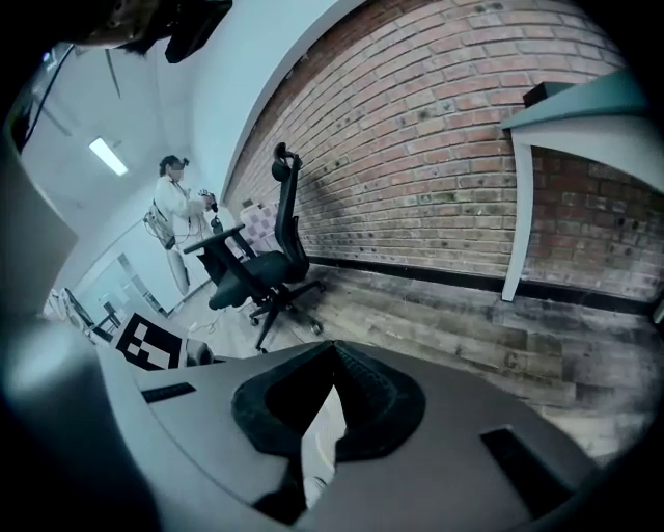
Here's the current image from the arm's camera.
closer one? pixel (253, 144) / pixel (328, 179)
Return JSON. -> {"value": "pixel (328, 179)"}
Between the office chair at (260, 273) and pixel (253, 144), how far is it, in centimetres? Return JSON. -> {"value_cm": 126.6}
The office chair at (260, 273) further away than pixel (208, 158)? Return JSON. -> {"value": false}
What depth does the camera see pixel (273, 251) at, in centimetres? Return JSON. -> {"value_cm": 114.3}
